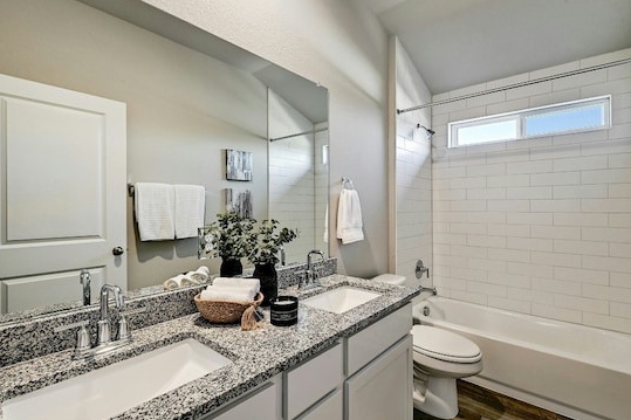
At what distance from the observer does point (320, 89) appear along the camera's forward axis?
2016 mm

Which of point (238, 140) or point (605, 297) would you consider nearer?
point (238, 140)

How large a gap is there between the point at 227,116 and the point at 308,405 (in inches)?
49.2

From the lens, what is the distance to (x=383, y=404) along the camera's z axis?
1506mm

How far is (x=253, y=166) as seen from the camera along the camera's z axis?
1.63 meters

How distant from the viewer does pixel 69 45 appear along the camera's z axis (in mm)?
1041

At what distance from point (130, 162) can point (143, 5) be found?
605 millimetres

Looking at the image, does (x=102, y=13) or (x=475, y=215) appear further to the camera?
(x=475, y=215)

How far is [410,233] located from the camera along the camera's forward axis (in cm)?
291

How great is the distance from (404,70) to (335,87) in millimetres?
1044

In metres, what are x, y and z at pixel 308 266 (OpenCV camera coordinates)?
(-0.04, 0.32, 1.87)

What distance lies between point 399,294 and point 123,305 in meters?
1.23

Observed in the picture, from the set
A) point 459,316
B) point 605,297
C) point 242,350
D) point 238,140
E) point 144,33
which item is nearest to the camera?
point 242,350

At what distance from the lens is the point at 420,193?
3.11 meters

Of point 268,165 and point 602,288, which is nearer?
point 268,165

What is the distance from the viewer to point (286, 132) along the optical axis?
184 centimetres

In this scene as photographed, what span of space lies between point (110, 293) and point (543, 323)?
3069mm

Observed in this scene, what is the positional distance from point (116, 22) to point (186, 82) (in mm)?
305

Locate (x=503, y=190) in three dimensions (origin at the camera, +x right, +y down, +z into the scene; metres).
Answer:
(1.72, -0.19, 2.88)

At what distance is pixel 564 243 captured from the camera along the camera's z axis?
261 centimetres

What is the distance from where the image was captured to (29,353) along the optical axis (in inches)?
36.6

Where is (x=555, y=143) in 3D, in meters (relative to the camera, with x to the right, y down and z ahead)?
(2.01, -0.56, 2.62)

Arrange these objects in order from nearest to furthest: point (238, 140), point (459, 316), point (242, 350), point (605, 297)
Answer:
point (242, 350) < point (238, 140) < point (605, 297) < point (459, 316)
